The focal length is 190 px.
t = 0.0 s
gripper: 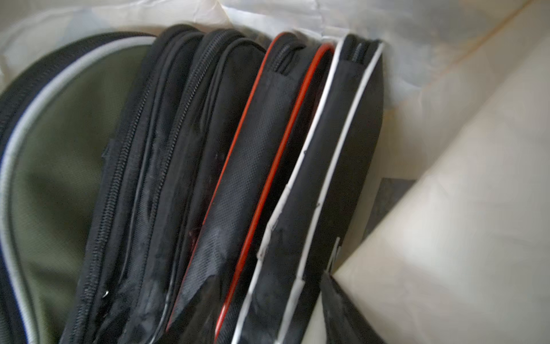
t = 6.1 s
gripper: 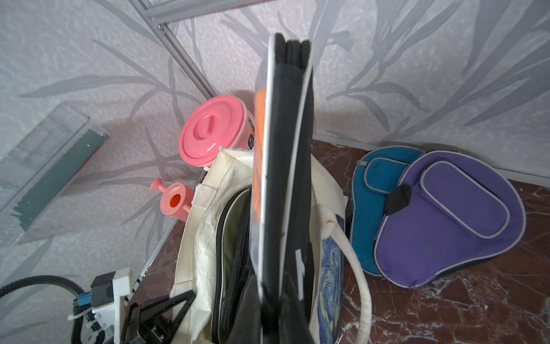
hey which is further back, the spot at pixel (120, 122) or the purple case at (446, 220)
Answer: spot at pixel (120, 122)
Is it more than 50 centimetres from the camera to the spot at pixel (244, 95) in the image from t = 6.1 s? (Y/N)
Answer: Y.
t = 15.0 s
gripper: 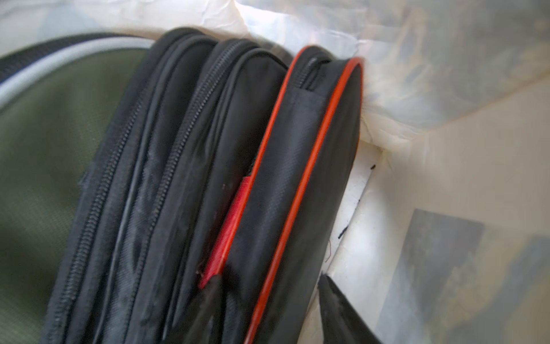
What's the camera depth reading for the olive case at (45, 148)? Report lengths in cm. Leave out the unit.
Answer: 8.7
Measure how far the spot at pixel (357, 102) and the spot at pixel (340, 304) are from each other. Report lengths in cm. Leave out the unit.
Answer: 8.2
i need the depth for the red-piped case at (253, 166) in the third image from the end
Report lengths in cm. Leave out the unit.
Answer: 9.9
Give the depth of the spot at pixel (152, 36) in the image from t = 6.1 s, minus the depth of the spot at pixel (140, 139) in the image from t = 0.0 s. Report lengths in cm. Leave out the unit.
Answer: 44.7
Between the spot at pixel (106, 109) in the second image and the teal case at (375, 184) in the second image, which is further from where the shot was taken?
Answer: spot at pixel (106, 109) in the second image
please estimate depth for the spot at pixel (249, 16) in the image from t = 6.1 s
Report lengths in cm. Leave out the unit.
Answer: 40.6
